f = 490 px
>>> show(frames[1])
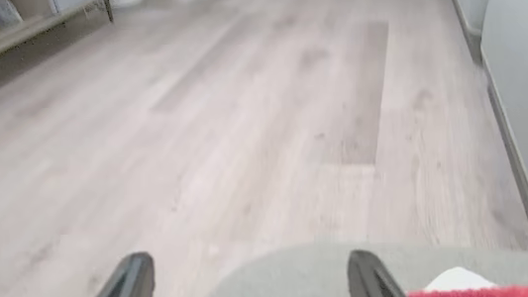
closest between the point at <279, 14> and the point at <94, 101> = point at <94, 101>
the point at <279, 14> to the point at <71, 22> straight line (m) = 1.3
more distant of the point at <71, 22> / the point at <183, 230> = point at <71, 22>
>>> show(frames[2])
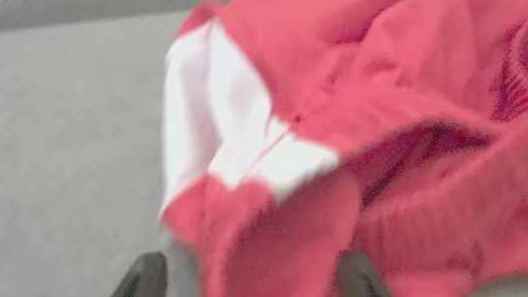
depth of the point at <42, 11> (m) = 0.4
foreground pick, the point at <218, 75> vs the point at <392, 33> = point at <218, 75>
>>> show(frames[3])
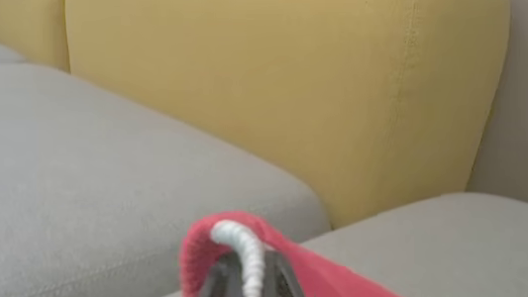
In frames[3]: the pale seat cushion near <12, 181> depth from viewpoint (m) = 0.6
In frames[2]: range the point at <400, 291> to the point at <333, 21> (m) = 0.1
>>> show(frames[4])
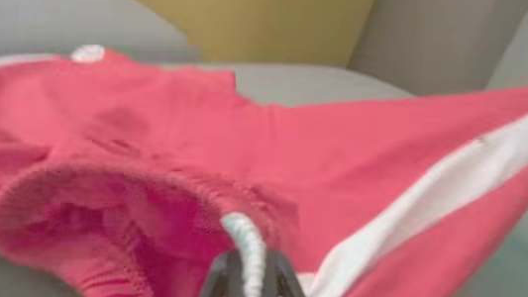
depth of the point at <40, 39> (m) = 0.5
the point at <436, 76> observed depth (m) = 0.9
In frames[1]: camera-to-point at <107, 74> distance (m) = 2.0
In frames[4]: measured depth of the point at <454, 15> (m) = 0.9
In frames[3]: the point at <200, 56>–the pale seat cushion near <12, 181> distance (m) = 0.5
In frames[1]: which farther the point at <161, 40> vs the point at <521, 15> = point at <161, 40>
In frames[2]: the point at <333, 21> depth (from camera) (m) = 0.2
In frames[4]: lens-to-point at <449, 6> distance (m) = 0.9
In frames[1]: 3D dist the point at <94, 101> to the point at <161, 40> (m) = 0.7
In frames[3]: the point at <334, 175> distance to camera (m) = 0.8
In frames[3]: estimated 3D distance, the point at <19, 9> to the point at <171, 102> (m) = 1.0
